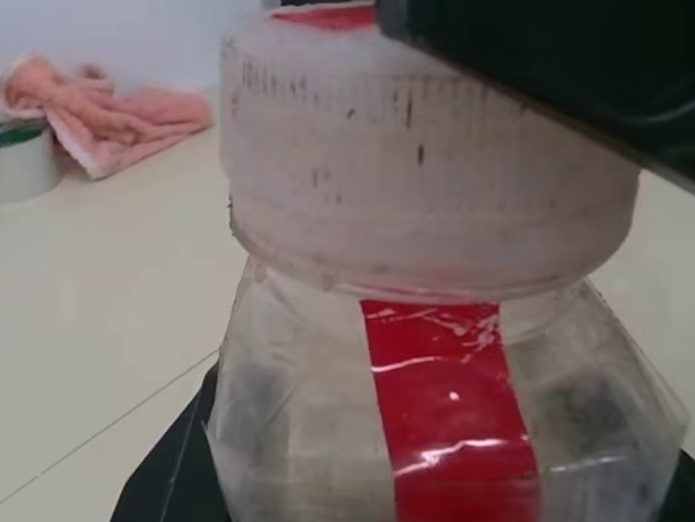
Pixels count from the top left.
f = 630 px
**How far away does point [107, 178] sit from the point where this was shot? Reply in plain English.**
Maybe 56.4cm.

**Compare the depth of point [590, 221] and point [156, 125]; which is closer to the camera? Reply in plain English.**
Point [590, 221].

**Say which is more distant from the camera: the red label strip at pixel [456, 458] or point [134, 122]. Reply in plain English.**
Point [134, 122] lies farther out.

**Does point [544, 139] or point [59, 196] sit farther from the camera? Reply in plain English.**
The farther one is point [59, 196].

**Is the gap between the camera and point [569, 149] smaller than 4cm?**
No

